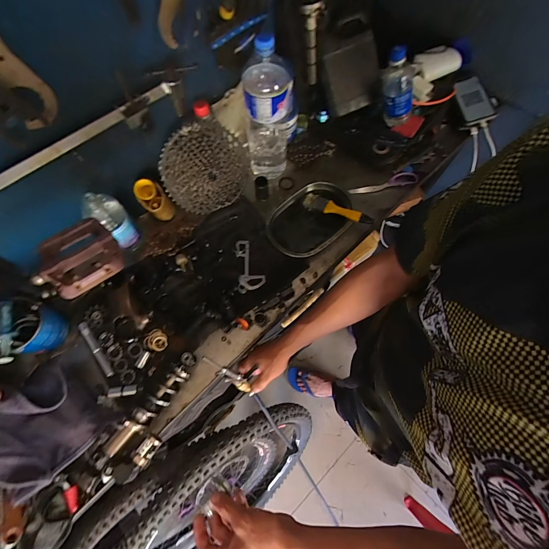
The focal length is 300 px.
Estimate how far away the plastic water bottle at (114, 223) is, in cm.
63.2
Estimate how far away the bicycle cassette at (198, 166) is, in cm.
66.9
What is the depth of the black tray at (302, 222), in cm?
70.7
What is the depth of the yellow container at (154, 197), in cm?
68.6
